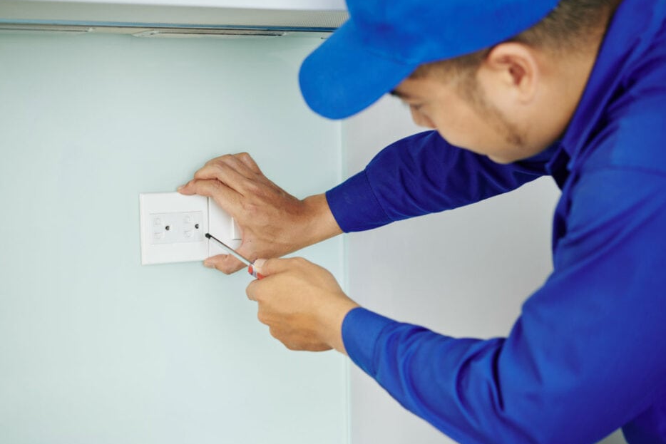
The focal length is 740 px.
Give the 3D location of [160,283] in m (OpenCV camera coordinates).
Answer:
(-0.24, 0.08, 1.01)

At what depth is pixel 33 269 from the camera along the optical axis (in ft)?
3.05

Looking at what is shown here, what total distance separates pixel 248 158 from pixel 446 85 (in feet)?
1.43

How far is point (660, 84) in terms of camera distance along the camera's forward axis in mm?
610

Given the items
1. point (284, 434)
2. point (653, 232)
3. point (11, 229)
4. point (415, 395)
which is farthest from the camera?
point (284, 434)

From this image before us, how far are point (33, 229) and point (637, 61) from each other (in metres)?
0.72

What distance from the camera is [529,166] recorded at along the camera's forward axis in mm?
862

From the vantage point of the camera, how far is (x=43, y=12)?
70 cm

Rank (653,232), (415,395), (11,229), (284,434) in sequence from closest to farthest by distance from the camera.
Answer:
(653,232) → (415,395) → (11,229) → (284,434)

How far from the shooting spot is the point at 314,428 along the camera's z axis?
1.16 meters

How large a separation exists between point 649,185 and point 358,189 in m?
0.47

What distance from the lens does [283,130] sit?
1.07 metres

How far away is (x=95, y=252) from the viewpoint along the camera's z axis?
961 millimetres

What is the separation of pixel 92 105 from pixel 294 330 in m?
0.39

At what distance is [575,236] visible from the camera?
0.60 m

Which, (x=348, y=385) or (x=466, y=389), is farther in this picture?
(x=348, y=385)

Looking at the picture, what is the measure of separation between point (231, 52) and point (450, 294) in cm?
51

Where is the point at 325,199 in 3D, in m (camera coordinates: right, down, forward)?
(-0.01, -0.03, 1.02)

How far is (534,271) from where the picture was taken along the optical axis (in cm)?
123

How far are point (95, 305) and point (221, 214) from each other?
8.1 inches

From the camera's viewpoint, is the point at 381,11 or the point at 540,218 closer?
the point at 381,11

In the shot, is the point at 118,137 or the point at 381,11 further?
the point at 118,137

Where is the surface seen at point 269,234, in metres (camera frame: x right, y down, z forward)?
(-0.09, 0.02, 0.99)
